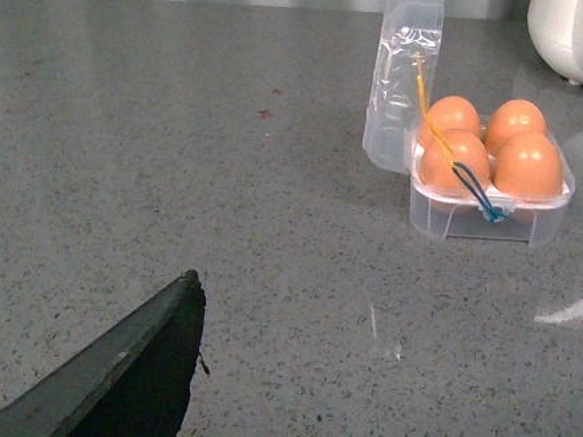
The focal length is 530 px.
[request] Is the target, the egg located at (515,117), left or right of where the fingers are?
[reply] right
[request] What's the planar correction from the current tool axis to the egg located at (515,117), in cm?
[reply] 8.5 right, 6.8 down
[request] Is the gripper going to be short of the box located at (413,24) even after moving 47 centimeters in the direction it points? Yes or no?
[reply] no
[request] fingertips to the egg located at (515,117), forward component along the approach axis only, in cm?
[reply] 24.0
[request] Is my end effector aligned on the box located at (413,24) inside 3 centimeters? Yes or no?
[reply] yes
